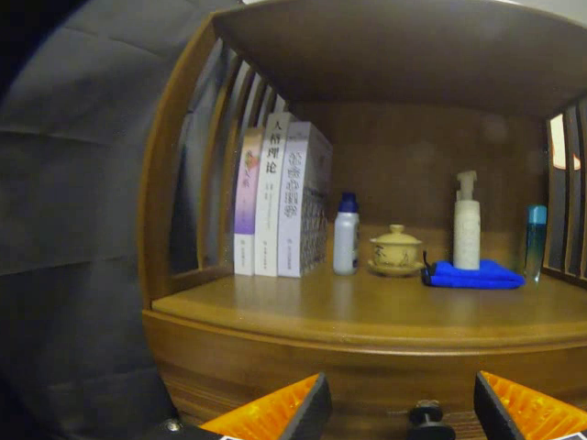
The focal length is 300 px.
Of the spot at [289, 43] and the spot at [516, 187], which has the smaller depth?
spot at [289, 43]

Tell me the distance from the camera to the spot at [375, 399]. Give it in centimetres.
18.8

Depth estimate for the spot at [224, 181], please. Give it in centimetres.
40.7

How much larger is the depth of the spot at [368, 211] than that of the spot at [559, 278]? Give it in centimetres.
21.2

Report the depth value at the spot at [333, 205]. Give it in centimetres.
56.3

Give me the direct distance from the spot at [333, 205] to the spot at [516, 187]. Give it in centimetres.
35.7

